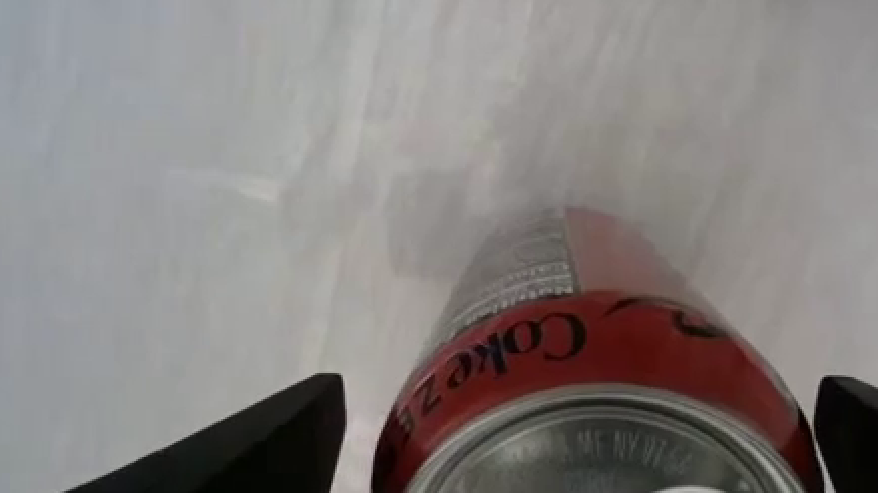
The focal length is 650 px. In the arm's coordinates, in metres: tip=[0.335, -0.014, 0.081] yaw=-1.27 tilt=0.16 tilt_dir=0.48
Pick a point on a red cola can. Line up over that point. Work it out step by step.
Red cola can: pixel (602, 469)
Spot straight below the gripper: (556, 408)
Error right in the picture ~ 0.005 m
Error up in the picture ~ 0.003 m
Picture right, in the arm's axes = (cos(yaw), sin(yaw)) = (cos(-1.27), sin(-1.27)) = (0.296, -0.955)
Picture up, in the arm's axes = (-sin(yaw), cos(yaw)) = (0.955, 0.296)
Move = error right * picture right + error up * picture up = 0.005 * (0.296, -0.955) + 0.003 * (0.955, 0.296) = (0.004, -0.004) m
Target = tip + move = (0.335, -0.014) + (0.004, -0.004) = (0.339, -0.018) m
Distance to move = sqrt(0.004**2 + (-0.004)**2) = 0.006 m
Lined up to begin with (within 0.02 m)? 0.006 < 0.02, so yes
